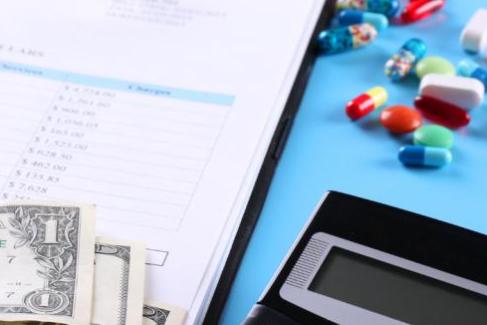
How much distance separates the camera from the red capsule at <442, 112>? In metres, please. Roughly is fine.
approximately 0.47 m
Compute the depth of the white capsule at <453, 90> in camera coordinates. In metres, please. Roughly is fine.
approximately 0.47 m
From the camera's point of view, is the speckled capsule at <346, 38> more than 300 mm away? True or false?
true
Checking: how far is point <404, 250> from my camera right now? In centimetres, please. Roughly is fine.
approximately 39 cm
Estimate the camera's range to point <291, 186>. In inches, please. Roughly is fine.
approximately 18 in
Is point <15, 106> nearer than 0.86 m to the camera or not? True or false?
true
